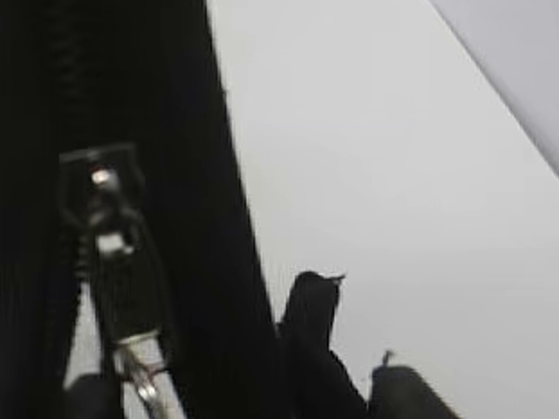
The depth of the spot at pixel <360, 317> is 420 millimetres.
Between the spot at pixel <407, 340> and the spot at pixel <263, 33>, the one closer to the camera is the spot at pixel <407, 340>.
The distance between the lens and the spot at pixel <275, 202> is 465 millimetres.
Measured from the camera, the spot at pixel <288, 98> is 525 millimetres away.
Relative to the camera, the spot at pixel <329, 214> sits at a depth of 465 millimetres.
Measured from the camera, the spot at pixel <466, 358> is 411 millimetres away.
